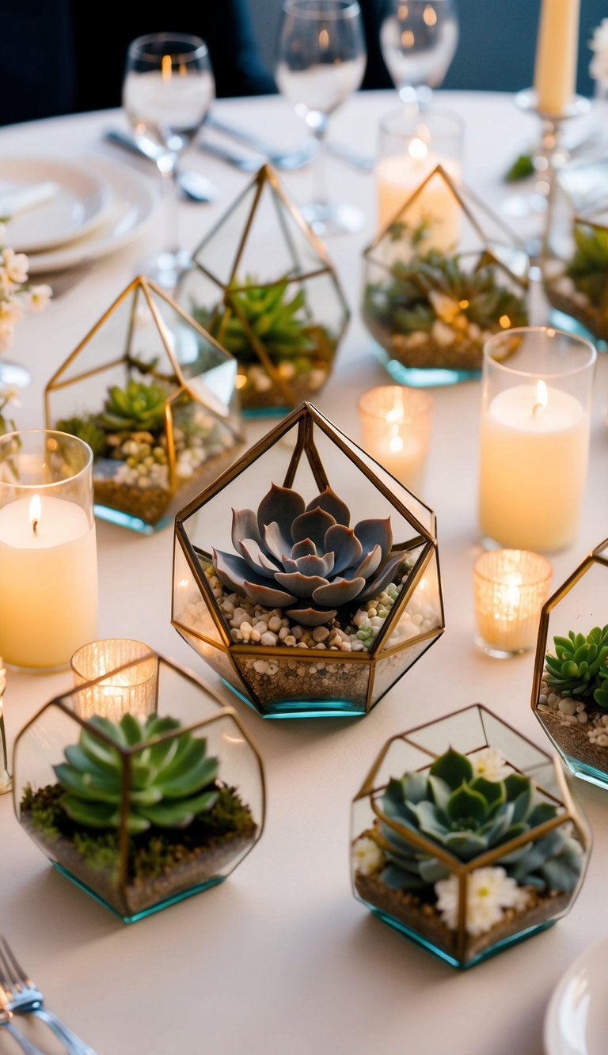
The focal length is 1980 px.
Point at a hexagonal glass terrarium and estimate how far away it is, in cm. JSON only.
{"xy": [307, 574], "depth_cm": 110.6}
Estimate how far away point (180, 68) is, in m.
1.509
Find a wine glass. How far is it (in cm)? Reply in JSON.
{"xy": [167, 121], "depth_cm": 151.2}
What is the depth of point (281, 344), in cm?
136.7
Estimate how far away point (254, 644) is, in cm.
109.5
